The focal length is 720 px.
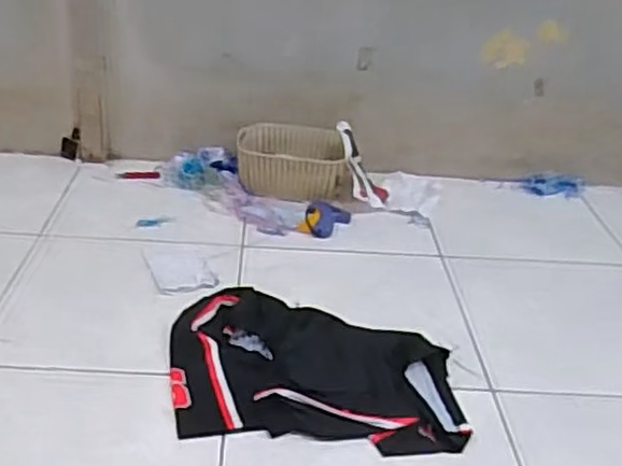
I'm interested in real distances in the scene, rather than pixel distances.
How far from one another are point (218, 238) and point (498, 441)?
27.00 inches

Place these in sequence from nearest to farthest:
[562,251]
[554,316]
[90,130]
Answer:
[554,316] < [562,251] < [90,130]

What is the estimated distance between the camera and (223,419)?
98.3cm

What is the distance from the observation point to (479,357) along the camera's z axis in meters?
1.162

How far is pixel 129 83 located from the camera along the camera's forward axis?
1.722 metres

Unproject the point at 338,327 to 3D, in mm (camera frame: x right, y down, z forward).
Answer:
(45, 155, 1175)

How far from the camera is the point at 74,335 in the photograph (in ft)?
3.772

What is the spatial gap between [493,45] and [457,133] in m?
0.227

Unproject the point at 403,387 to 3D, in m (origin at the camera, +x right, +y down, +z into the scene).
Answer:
(0.138, 0.233, 1.082)

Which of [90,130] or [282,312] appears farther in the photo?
[90,130]

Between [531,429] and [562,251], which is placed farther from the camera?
[562,251]

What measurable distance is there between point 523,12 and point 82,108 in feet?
3.572

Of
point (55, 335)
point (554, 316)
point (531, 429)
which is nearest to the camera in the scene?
point (531, 429)

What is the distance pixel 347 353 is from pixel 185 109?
885mm

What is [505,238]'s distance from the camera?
152.3cm

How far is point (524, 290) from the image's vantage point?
4.450 feet

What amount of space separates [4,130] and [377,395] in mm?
1373

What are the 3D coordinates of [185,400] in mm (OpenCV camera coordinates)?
(-178, 239, 1014)

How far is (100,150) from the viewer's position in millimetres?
1732

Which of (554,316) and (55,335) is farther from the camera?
(554,316)

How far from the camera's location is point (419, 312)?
1.265 metres

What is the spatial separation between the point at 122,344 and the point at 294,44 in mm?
917

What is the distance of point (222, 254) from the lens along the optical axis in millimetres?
1369
